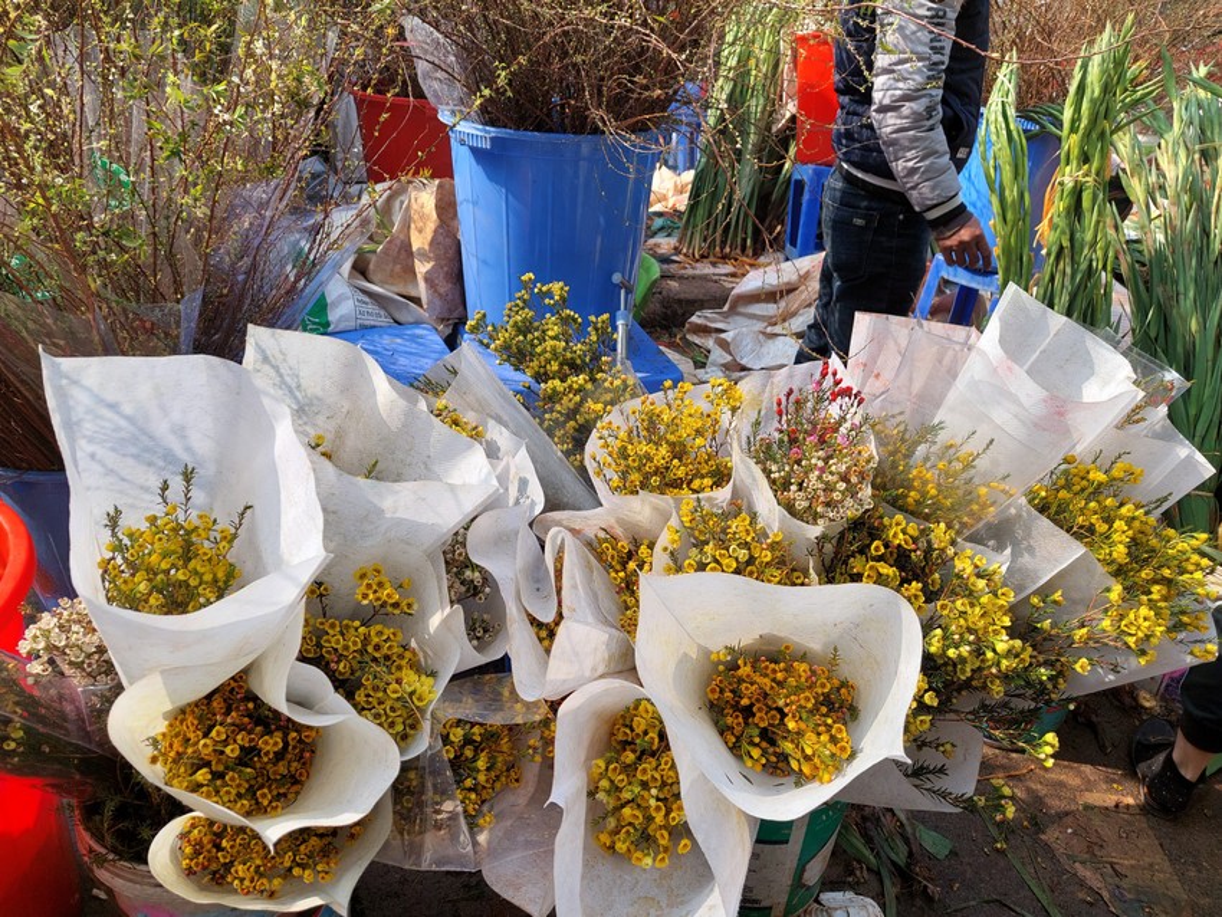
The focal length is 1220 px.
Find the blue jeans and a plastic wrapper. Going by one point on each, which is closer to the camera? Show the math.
Blue jeans: pixel (863, 262), depth ≈ 330.8 cm
Plastic wrapper: pixel (230, 475), depth ≈ 158.7 cm
Comparison: 158.7 < 330.8
Closer: plastic wrapper
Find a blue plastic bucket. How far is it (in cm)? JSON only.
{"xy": [549, 213], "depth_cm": 265.3}
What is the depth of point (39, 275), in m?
1.805
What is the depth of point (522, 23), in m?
2.449
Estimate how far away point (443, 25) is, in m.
2.486
